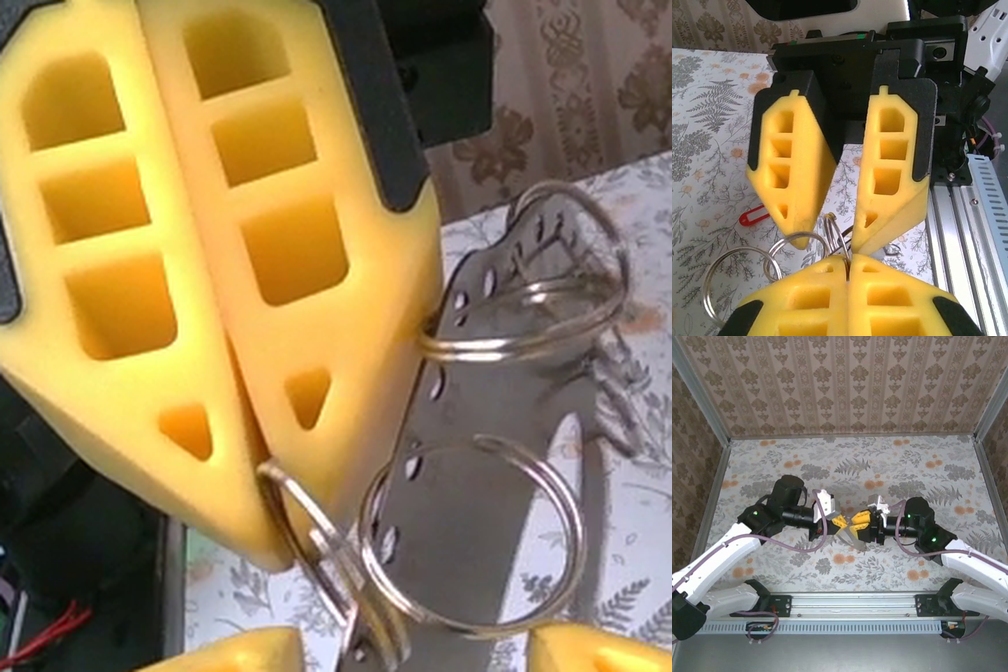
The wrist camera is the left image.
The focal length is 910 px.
Input: what depth is pixel (190, 275) at
(Unit: m) Round it. Answer in JSON.
Output: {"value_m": 0.09}
Input: Tell me the distance from the viewpoint to pixel (253, 546). (Unit: m) Round it. Answer in JSON.
Output: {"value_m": 0.09}
Input: Please tell me the depth of pixel (312, 176) as seen from the camera. (Unit: m) Round it. Answer in JSON.
Output: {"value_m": 0.10}
Input: I'd like the distance from the camera to pixel (37, 324). (Unit: m) Round it. Answer in JSON.
Output: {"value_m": 0.09}
